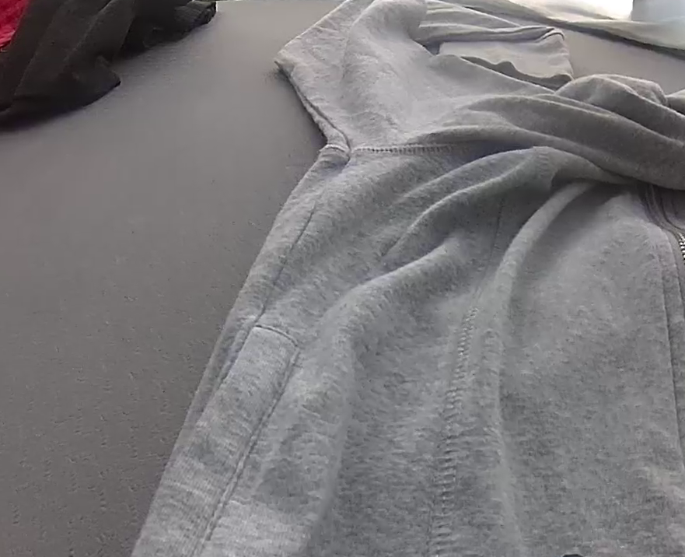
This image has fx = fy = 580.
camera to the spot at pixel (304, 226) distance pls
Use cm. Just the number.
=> 22.5
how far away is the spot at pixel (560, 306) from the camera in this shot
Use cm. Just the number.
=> 19.5
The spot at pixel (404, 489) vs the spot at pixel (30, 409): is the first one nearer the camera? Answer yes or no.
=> yes
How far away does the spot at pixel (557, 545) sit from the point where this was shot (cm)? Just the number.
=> 13.6
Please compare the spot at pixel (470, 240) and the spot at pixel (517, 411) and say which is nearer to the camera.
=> spot at pixel (517, 411)
